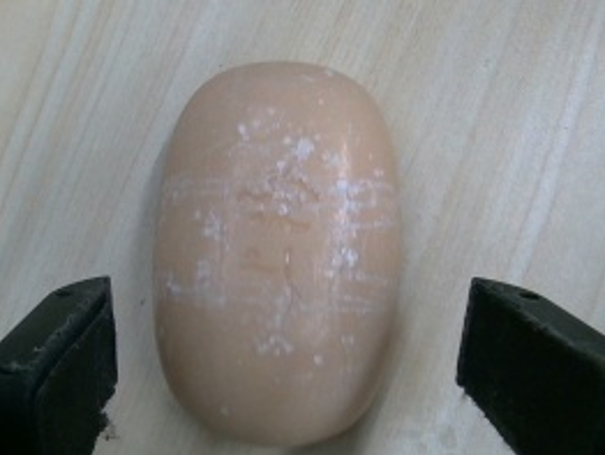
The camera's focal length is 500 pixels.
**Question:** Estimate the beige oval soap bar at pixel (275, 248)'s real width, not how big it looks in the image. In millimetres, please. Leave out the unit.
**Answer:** 56

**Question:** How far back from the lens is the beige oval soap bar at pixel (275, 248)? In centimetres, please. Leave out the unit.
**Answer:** 10.9

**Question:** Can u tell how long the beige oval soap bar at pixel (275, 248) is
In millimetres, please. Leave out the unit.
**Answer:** 89

